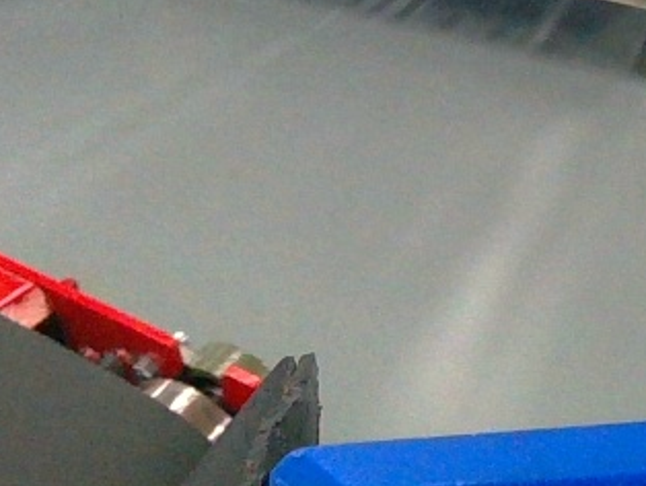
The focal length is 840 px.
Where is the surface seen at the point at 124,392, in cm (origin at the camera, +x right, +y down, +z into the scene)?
(-10.4, 7.9, 46.3)

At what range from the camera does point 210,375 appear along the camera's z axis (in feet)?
1.589

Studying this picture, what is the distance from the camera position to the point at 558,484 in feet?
0.210

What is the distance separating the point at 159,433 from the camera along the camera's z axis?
1.468 ft

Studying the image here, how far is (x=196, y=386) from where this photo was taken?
0.492 metres

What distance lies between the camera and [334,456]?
0.073 m

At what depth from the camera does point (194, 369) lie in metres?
0.490

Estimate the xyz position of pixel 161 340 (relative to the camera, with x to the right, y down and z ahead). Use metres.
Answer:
(-0.091, 0.056, 0.499)

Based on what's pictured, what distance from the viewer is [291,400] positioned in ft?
0.289

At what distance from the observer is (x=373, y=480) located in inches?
2.65

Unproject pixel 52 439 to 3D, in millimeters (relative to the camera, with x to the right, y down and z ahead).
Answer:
(-132, 97, 436)

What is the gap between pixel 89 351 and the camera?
0.522 metres
